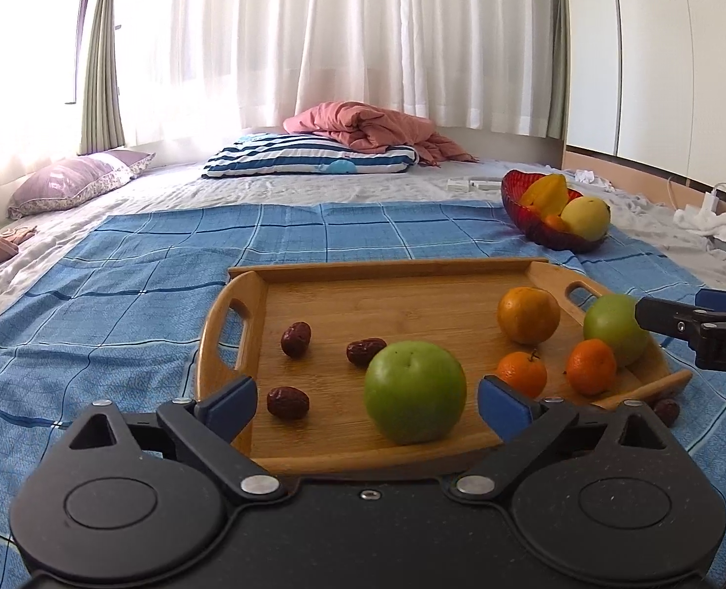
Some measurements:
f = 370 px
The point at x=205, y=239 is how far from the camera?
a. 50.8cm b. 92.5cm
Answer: a. 50.8cm
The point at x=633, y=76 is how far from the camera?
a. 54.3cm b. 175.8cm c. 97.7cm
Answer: c. 97.7cm
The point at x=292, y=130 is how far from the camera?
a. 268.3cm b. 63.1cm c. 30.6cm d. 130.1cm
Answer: d. 130.1cm
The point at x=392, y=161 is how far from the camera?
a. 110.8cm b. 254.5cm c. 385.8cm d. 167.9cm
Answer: a. 110.8cm
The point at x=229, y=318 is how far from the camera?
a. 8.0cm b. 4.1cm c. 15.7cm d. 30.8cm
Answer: d. 30.8cm
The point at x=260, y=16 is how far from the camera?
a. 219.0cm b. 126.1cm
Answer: b. 126.1cm
